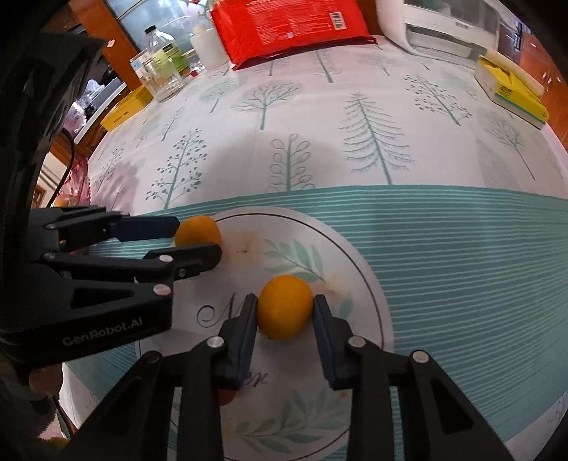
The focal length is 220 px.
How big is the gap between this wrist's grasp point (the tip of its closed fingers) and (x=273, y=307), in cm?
2.6

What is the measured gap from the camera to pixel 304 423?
0.328ft

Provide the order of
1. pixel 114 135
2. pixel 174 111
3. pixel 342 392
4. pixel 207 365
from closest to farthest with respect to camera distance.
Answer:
pixel 207 365 < pixel 342 392 < pixel 174 111 < pixel 114 135

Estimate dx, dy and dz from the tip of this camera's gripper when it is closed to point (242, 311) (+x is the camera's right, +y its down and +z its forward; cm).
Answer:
(-2.1, -0.4, -2.9)

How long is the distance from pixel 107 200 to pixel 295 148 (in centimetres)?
28.8

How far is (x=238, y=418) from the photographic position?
0.355 feet

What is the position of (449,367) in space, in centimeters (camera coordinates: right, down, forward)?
(10.3, 7.8, 9.0)

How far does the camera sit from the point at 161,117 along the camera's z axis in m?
0.306

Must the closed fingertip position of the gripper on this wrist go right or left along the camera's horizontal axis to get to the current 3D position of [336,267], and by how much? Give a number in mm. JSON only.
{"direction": "right", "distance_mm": 32}

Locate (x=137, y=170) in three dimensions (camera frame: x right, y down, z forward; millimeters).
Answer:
(-212, -107, 248)

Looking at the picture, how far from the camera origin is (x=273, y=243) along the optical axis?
151mm

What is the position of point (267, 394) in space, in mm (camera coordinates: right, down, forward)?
(-11, 95, 112)

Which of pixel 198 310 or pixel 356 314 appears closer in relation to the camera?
pixel 356 314

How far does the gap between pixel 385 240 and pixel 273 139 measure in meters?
0.139

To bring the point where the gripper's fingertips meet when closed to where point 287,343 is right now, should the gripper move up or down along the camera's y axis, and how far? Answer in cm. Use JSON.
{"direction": "down", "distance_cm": 2.4}

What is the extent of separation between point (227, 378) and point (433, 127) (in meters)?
0.258

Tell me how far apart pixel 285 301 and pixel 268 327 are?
0.017m

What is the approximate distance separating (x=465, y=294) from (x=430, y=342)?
0.041m

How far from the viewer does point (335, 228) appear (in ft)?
0.474

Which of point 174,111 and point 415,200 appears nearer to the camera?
point 415,200

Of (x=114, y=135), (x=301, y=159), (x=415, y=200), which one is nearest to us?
(x=415, y=200)

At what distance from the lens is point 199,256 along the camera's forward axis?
0.126 meters

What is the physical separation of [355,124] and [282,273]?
157 mm

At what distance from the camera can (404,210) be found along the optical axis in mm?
137

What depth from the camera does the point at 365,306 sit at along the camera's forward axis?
4.77 inches

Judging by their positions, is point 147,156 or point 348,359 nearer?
point 348,359

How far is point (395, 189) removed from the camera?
145 mm
